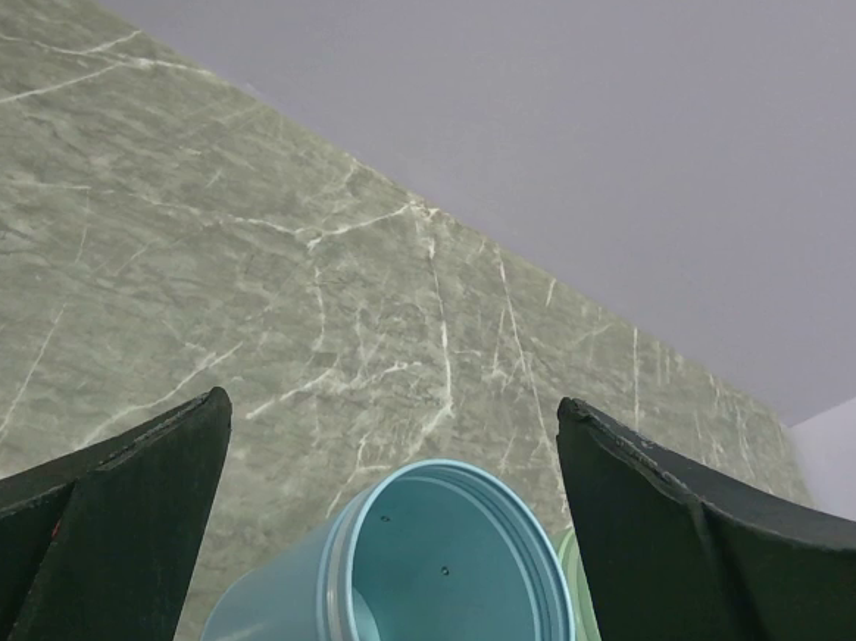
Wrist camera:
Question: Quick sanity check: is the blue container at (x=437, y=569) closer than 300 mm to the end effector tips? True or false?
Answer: true

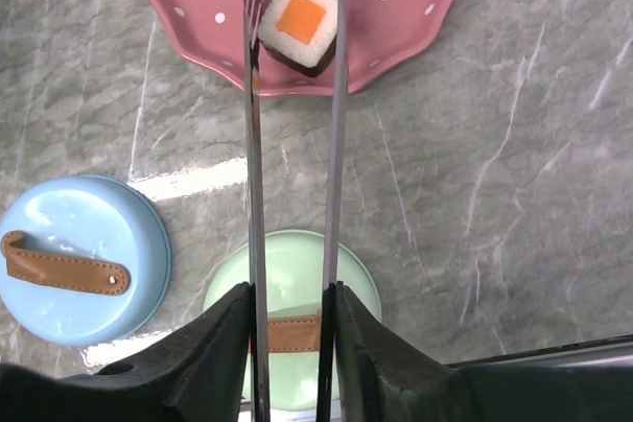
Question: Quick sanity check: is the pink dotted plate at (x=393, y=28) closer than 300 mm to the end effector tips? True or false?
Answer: true

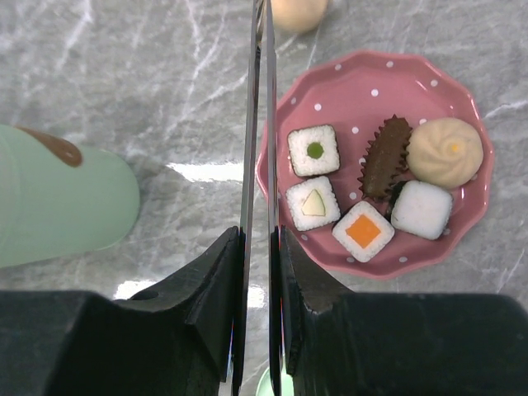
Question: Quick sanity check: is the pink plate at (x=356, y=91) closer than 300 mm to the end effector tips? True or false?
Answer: true

